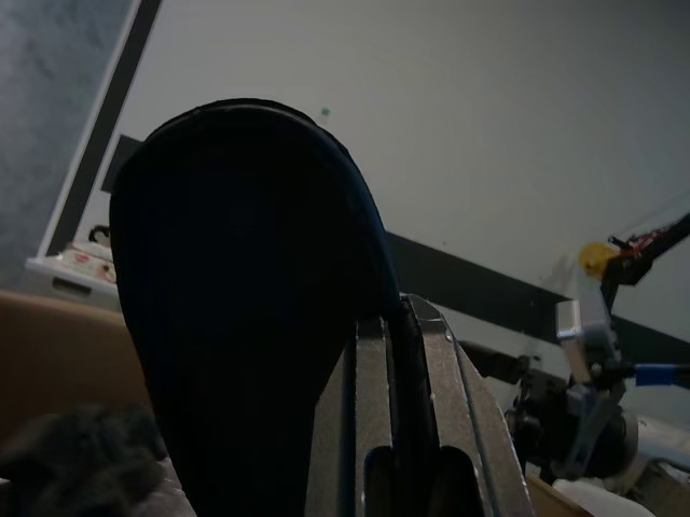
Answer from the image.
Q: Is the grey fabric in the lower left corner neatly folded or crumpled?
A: Crumpled
Q: ok so the point at <342, 223> and the black sole seen at <238, 303>, which one is further away from the camera in this shot
A: The black sole seen at <238, 303>, it's more distant.
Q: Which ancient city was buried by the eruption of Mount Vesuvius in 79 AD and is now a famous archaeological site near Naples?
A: The city was Pompeii.
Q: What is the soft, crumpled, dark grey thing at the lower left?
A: It looks like a piece of bunched-up cloth.
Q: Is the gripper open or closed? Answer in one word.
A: Closed
Q: Which of these two is further from the camera: the point at <265, 225>, the point at <52, 348>?
A: The point at <52, 348> lies farther out.
